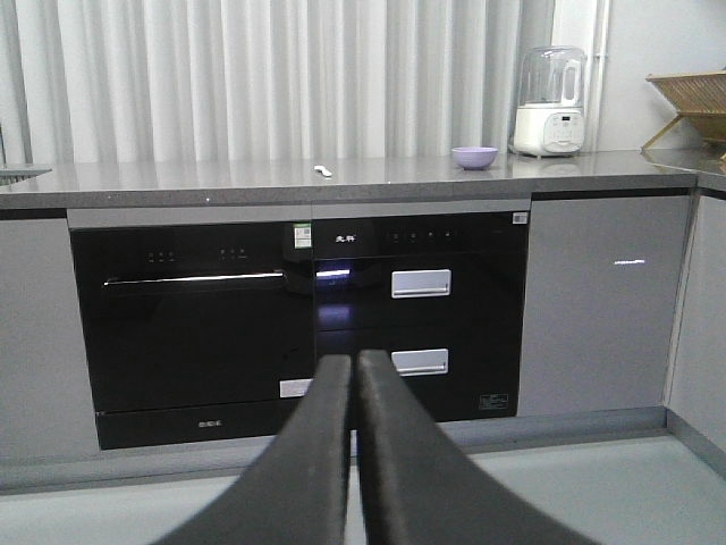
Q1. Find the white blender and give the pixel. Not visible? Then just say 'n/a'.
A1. (547, 101)

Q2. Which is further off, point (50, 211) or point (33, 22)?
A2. point (33, 22)

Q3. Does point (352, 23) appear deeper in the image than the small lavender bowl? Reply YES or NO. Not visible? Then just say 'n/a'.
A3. YES.

